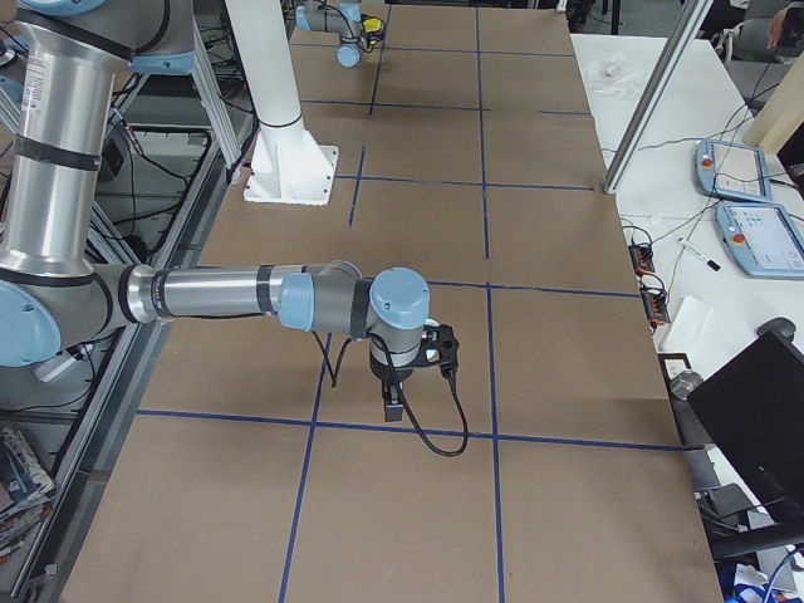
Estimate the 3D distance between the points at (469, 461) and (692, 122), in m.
1.683
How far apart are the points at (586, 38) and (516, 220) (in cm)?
139.1
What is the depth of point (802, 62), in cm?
149.0
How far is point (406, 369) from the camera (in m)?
0.699
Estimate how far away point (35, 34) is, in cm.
51.0
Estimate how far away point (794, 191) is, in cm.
161.5
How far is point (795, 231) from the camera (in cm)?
145.9
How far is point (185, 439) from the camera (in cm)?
100.6
